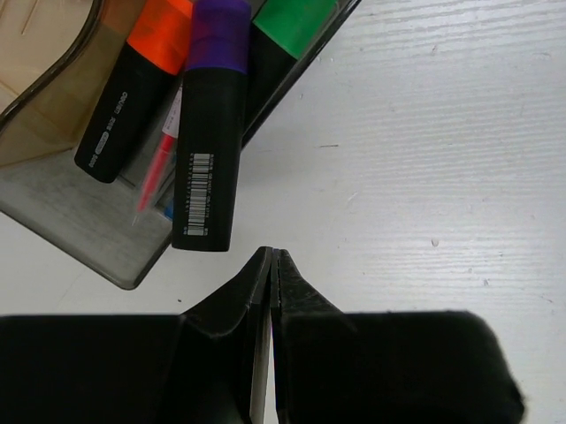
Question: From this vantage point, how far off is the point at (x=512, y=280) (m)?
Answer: 0.200

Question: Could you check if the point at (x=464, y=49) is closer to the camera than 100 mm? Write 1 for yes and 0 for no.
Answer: 0

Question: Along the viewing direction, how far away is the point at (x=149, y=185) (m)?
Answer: 0.180

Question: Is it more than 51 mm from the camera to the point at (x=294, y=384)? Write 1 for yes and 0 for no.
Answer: 0

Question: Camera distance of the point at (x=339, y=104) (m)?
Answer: 0.177

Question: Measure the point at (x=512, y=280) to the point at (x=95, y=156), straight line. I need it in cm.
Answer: 24.5

